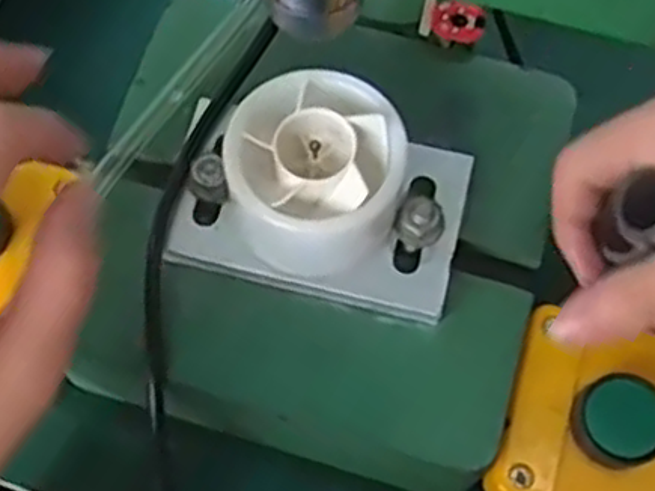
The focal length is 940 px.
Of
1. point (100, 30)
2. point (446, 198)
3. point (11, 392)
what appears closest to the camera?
point (11, 392)

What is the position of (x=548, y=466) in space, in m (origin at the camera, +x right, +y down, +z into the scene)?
(0.071, 0.071, 0.308)

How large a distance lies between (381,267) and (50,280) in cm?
12.2

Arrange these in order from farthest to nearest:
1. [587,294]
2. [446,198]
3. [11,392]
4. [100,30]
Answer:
[100,30] > [446,198] > [587,294] > [11,392]

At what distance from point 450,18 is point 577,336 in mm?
133

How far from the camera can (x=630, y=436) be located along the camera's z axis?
0.301m

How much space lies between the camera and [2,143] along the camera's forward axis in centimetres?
22.6

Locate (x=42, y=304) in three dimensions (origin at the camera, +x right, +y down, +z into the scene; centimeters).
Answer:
(-7.0, 1.5, 23.0)

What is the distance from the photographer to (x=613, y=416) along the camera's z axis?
303 millimetres

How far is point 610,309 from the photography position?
0.288 m

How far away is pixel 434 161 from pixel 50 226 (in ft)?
0.468

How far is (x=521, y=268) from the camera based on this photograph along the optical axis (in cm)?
33.6

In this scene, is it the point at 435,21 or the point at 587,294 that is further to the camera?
the point at 435,21

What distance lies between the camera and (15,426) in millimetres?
225

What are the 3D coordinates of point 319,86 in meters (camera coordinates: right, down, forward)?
(-0.002, -0.050, 0.294)

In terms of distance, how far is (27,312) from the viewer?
0.746 ft

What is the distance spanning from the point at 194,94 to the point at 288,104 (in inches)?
2.47

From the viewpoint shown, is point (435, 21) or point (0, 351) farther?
point (435, 21)

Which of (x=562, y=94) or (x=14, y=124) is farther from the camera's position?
(x=562, y=94)

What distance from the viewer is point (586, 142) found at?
30.2cm

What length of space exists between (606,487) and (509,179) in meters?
0.108

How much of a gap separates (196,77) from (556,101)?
0.132 meters

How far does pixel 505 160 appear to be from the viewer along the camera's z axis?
34.2 cm
